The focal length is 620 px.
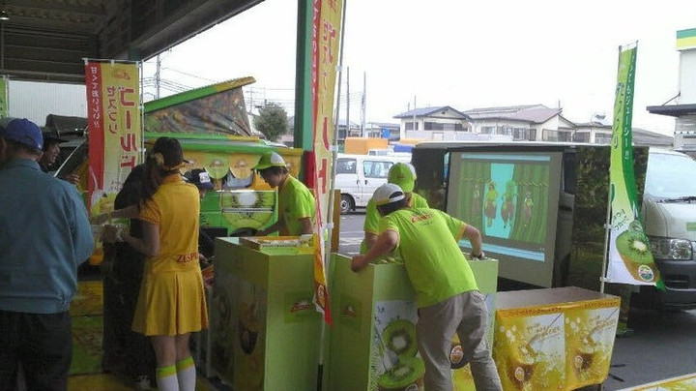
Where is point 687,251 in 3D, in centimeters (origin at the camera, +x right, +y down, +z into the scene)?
(355, 58, 643)

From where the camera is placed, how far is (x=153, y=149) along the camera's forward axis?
11.7 feet

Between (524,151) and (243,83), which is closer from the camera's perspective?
(524,151)

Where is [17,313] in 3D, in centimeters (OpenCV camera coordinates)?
(-143, 51, 267)

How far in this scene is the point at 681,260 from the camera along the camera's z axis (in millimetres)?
6422

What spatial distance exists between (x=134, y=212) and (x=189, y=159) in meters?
4.21

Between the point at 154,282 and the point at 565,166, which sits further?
the point at 565,166

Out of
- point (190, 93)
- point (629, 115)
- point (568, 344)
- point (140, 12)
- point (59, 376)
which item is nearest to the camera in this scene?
point (59, 376)

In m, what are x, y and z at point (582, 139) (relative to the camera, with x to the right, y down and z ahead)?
(16.01, -3.80, 42.06)

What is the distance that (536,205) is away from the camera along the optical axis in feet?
23.6

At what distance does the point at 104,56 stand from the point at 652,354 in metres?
17.3

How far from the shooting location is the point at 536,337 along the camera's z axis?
4270mm

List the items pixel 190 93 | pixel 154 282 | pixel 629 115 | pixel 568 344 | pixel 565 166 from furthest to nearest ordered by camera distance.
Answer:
1. pixel 190 93
2. pixel 565 166
3. pixel 629 115
4. pixel 568 344
5. pixel 154 282

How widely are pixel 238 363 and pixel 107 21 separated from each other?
611 inches

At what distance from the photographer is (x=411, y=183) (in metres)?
5.41

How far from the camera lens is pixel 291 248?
13.1ft

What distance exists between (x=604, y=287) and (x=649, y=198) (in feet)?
3.73

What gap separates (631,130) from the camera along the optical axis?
5.67 meters

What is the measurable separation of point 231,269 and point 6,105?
954 cm

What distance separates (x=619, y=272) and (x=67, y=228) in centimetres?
491

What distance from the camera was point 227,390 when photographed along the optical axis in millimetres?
4410

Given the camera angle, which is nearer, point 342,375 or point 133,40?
point 342,375

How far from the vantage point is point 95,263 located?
27.2 feet
